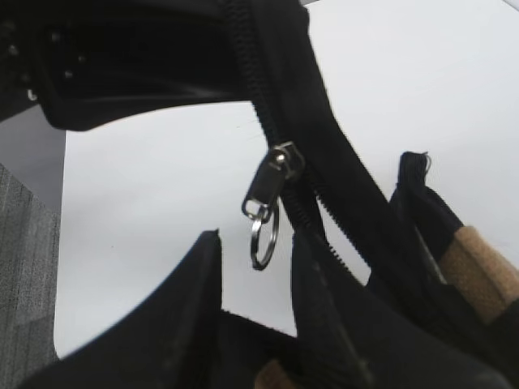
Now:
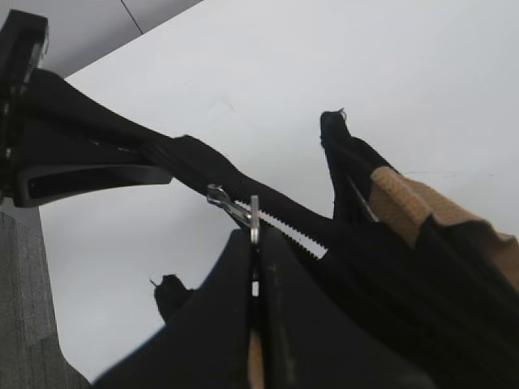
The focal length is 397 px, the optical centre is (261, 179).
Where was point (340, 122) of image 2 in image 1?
[423, 166]
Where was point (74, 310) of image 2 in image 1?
[77, 303]
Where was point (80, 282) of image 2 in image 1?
[89, 275]
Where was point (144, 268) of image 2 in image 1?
[157, 274]
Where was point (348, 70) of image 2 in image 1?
[403, 113]
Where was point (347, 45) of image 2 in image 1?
[406, 88]
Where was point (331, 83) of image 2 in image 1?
[383, 123]
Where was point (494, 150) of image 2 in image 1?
out of view
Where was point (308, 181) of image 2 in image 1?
hidden
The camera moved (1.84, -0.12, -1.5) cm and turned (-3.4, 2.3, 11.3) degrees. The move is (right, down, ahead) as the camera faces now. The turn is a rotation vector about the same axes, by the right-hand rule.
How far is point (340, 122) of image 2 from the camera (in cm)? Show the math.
In image 1: (423, 166)
Lens distortion: small
Without the rotation = (423, 166) rotated by (3.4, -2.3, -11.3) degrees = (398, 113)
Disparity in x = 398 - 340 = 58 px
Pixels from centre = 398 - 261 = 137 px
Depth = (focal length * move right - pixels from centre * move ahead) / disparity = (397 * 1.84 - 137 * (-1.5)) / 58 = (730.48 - (-205.5)) / 58 = 935.98 / 58 = 16.1 cm
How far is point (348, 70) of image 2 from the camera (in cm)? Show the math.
In image 1: (403, 113)
Lens distortion: small
Without the rotation = (403, 113) rotated by (3.4, -2.3, -11.3) degrees = (369, 65)
Disparity in x = 369 - 348 = 21 px
Pixels from centre = 369 - 261 = 108 px
Depth = (focal length * move right - pixels from centre * move ahead) / disparity = (397 * 1.84 - 108 * (-1.5)) / 21 = (730.48 - (-162)) / 21 = 892.48 / 21 = 42.5 cm
